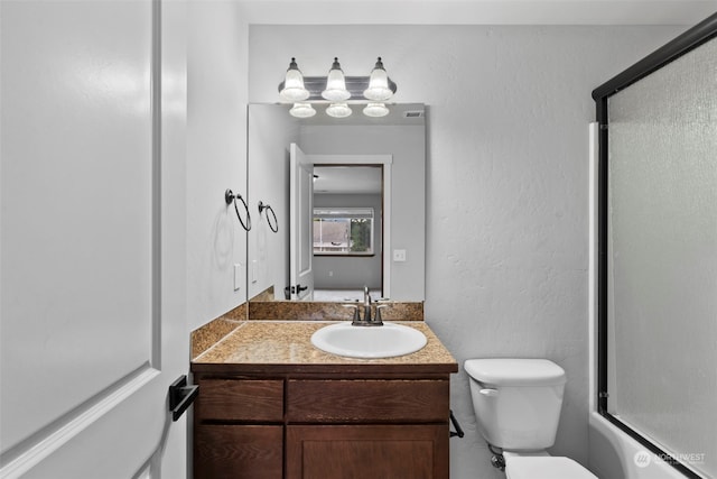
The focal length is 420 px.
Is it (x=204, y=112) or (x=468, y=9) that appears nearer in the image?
(x=204, y=112)

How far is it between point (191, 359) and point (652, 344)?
1720 millimetres

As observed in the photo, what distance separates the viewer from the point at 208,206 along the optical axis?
58.6 inches

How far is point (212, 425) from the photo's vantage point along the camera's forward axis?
137 cm

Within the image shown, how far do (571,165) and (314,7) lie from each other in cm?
139

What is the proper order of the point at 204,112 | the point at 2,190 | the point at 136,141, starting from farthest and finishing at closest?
1. the point at 204,112
2. the point at 136,141
3. the point at 2,190

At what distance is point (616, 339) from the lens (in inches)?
72.9

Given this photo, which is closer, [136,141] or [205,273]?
[136,141]

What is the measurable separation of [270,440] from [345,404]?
271 millimetres

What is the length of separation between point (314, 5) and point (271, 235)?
1048 mm

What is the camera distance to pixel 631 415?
1742 millimetres

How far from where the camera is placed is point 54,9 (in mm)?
484

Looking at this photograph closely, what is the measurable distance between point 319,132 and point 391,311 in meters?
0.93

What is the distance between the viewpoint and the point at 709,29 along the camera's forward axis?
4.35ft

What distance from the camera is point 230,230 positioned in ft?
5.60

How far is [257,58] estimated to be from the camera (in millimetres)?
2002

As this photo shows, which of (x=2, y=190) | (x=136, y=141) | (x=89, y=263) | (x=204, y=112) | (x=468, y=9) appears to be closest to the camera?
(x=2, y=190)

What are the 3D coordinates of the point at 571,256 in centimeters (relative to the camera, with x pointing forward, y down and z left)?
(198, 8, -101)

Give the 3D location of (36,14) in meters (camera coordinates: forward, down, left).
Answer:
(0.46, -0.25, 0.35)

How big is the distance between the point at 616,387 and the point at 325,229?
1502mm

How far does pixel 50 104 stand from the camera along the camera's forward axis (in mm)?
478

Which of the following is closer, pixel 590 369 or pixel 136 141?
pixel 136 141

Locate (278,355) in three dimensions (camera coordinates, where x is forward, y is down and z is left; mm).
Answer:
(1466, 406, 282)
